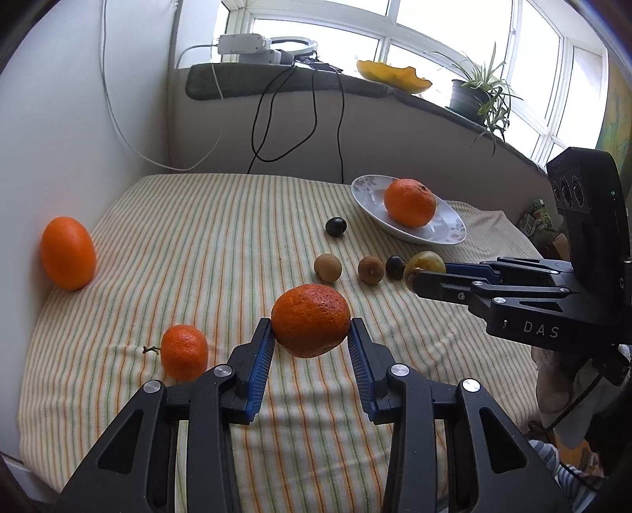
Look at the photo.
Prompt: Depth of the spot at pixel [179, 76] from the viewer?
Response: 33.2 centimeters

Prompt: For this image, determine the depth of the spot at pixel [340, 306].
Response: 11.3 centimeters

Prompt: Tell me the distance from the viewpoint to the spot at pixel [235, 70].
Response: 35.1 centimeters

